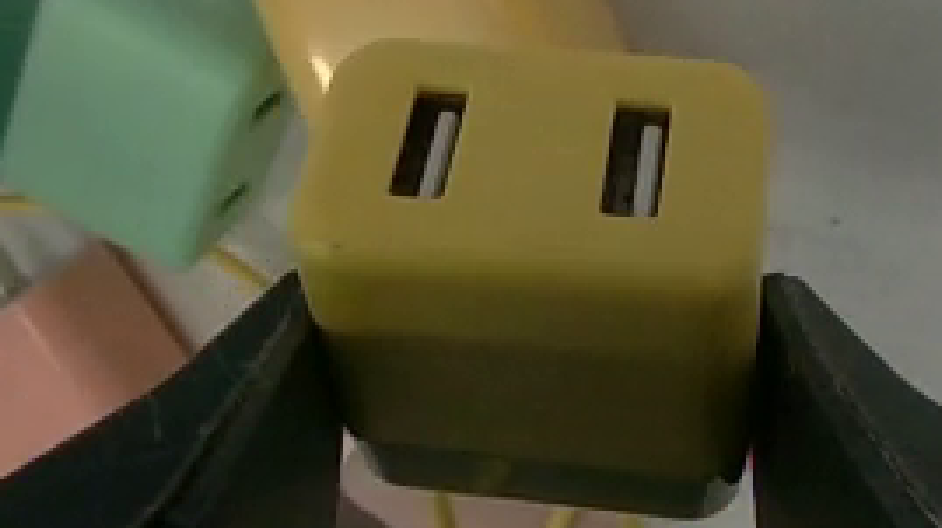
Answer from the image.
How far from the camera would you say the plug located at (x=527, y=225) is?
[A] 11.2 centimeters
[B] 6.0 centimeters
[A] 11.2 centimeters
Would a 7 centimeters slot accommodate the plug located at (x=527, y=225) widthwise?
[A] No
[B] Yes
[B] Yes
camera to the pink charger located at (x=78, y=344) distance pls
[A] 36.3 centimeters
[B] 22.0 centimeters
[B] 22.0 centimeters
